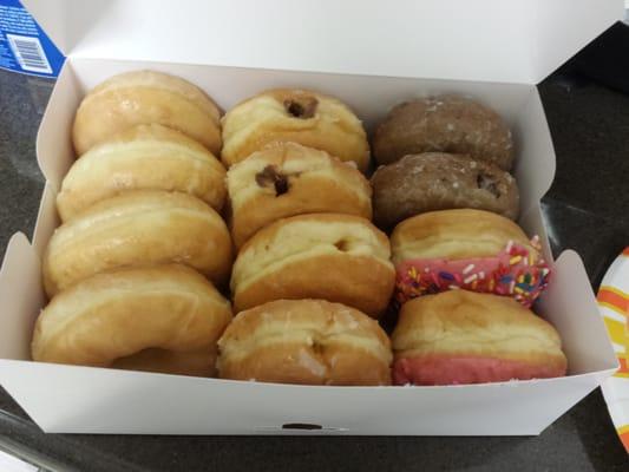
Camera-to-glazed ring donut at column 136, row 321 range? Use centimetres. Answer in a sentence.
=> Relative to the camera, the glazed ring donut at column 136, row 321 sits at a depth of 45.1 cm.
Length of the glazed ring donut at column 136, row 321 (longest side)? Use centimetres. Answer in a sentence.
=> Judging from the image, the glazed ring donut at column 136, row 321 is about 9.3 cm long.
